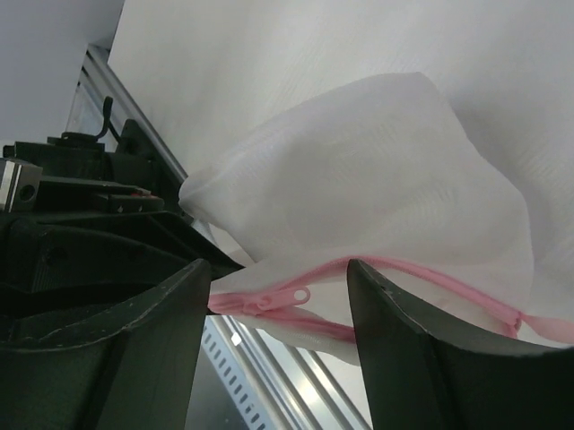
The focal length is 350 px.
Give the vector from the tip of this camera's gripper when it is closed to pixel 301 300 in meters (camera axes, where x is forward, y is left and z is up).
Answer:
(0.010, -0.010, -0.017)

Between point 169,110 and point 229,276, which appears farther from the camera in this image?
point 169,110

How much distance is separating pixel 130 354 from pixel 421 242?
5.54 inches

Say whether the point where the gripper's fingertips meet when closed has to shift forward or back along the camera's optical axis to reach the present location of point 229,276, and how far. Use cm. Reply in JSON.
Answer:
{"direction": "forward", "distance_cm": 2.0}

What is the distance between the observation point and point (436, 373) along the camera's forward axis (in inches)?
2.60

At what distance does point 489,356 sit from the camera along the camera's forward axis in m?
0.049

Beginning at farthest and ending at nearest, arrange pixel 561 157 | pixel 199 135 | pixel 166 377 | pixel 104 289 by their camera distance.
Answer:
pixel 199 135 → pixel 561 157 → pixel 104 289 → pixel 166 377

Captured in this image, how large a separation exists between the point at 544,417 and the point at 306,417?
1.032 ft

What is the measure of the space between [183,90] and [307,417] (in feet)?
1.233

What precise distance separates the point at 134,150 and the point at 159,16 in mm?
173

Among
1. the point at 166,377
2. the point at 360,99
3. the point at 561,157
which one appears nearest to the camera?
the point at 166,377

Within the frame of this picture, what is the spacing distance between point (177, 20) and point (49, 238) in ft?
1.295

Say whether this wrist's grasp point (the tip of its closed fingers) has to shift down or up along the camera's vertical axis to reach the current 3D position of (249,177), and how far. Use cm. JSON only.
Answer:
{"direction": "up", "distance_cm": 3.9}

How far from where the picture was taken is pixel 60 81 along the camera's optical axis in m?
0.602

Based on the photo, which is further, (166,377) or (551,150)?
(551,150)

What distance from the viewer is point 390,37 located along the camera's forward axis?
0.249 metres

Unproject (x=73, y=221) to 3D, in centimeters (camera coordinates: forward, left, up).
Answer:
(13.1, 8.0, -0.1)

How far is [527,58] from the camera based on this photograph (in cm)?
19.7

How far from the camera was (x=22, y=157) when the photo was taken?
33.2 cm

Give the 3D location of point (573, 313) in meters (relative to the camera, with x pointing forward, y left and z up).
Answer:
(0.189, -0.156, -0.052)

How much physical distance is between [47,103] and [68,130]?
5.6cm

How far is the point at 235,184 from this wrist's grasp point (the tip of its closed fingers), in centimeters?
4.7

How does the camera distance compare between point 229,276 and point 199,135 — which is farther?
point 199,135

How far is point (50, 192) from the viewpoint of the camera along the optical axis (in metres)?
0.146

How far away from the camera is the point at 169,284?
0.112 meters

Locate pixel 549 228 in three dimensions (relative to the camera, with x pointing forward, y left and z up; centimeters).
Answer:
(19.4, -14.7, -0.6)

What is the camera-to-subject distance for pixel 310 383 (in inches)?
12.25
